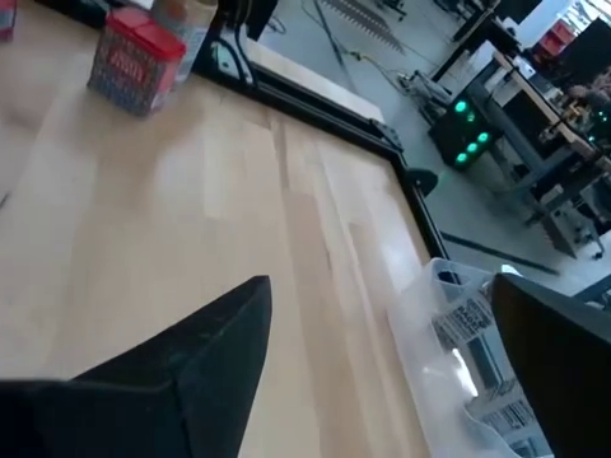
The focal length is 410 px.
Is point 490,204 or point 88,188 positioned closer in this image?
point 88,188

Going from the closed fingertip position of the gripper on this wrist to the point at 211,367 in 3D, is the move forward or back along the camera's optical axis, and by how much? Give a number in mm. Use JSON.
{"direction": "back", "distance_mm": 37}

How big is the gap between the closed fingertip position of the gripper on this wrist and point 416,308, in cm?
34.4

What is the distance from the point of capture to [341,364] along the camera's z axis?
0.38 meters

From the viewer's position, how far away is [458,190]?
316.2 cm

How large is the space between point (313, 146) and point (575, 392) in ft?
1.82

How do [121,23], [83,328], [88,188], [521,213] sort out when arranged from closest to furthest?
[83,328]
[88,188]
[121,23]
[521,213]

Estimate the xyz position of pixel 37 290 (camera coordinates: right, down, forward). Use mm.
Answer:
(-174, 40, 283)

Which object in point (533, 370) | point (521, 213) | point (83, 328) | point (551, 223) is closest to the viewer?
point (533, 370)

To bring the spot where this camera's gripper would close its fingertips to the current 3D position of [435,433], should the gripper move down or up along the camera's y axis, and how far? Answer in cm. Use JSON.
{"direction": "down", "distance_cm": 17.5}

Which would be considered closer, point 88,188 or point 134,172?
point 88,188

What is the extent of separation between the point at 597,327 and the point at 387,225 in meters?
0.51

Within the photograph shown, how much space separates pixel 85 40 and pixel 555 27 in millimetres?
4096

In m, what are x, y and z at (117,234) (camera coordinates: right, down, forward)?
(-0.149, 0.005, 0.342)

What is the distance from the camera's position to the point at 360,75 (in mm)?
3562

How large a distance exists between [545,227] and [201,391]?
14.394 ft

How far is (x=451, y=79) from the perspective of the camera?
4.31 metres

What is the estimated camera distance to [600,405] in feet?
0.21

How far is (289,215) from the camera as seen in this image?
18.73 inches

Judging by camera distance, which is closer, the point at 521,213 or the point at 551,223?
the point at 521,213

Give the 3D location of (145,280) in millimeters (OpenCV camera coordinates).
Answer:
(-122, 40, 329)

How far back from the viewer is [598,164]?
2965 mm

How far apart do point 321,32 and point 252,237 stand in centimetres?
372.9

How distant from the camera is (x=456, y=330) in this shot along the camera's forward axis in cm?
46.1

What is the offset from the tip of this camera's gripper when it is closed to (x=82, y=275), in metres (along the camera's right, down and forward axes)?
(-0.177, 0.015, 0.197)

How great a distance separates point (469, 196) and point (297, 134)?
9.577ft

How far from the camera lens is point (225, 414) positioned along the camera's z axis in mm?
79
